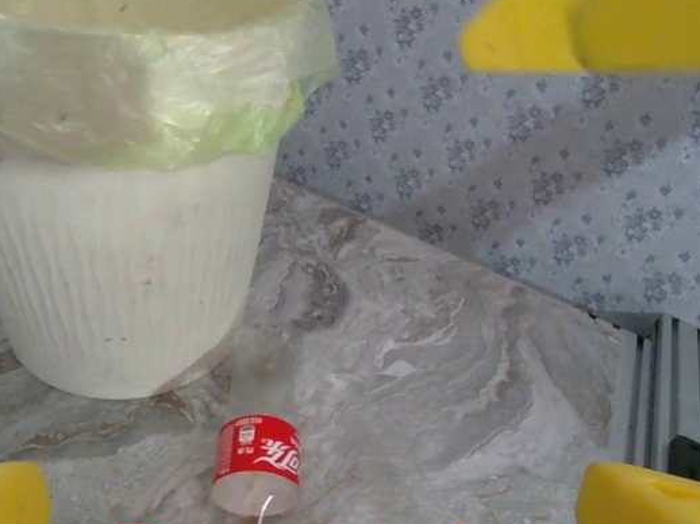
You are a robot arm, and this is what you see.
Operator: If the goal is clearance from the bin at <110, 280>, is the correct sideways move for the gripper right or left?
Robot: right
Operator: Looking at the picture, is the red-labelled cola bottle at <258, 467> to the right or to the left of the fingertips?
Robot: left
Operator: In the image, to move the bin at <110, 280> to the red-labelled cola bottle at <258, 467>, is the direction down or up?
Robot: down
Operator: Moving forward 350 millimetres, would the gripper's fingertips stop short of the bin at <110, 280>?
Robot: nope
